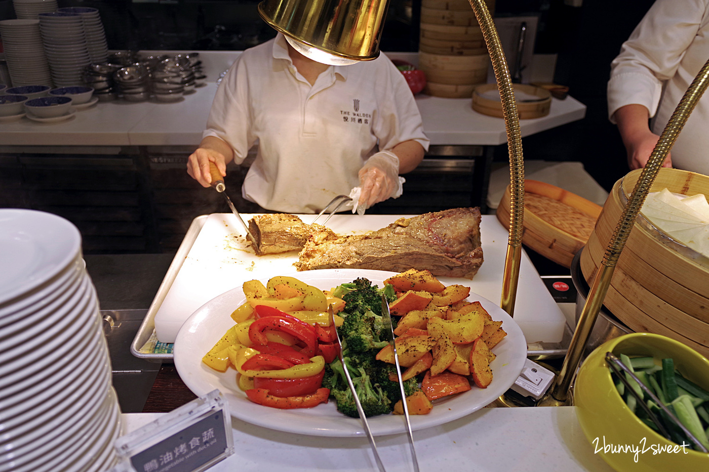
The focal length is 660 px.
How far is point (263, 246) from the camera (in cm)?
127.1
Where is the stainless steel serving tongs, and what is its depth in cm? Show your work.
Pixel: (354, 395)
Opposite edges: (327, 306), (381, 470)
Span in pixels = sqrt((381 - 327)^2 + (470 - 306)^2) = 173 px
Physical span ≈ 19.0 cm
Depth = focal length * physical span / span in pixels = 660 * 19.0 / 173 = 72.5 cm
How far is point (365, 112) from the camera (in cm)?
161.9
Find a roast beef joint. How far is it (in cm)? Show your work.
Pixel: (383, 244)
Opposite edges: (257, 242), (480, 248)
Span in pixels = sqrt((480 - 257)^2 + (248 - 242)^2) = 223 px
Physical span ≈ 42.6 cm
Depth = focal length * physical span / span in pixels = 660 * 42.6 / 223 = 126.1 cm
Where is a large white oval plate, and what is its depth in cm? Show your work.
Pixel: (327, 413)
Opposite edges: (176, 359), (517, 376)
Span in pixels = sqrt((517 - 176)^2 + (376 - 359)^2) = 341 px
Physical span ≈ 42.3 cm
Depth = focal length * physical span / span in pixels = 660 * 42.3 / 341 = 81.9 cm
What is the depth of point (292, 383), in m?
0.792
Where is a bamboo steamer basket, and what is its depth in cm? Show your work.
Pixel: (552, 220)
Opposite edges: (502, 196), (588, 238)
Span in pixels = sqrt((588 - 502)^2 + (238 - 196)^2) = 96 px
Physical span ≈ 19.7 cm
Depth = focal length * physical span / span in pixels = 660 * 19.7 / 96 = 135.4 cm
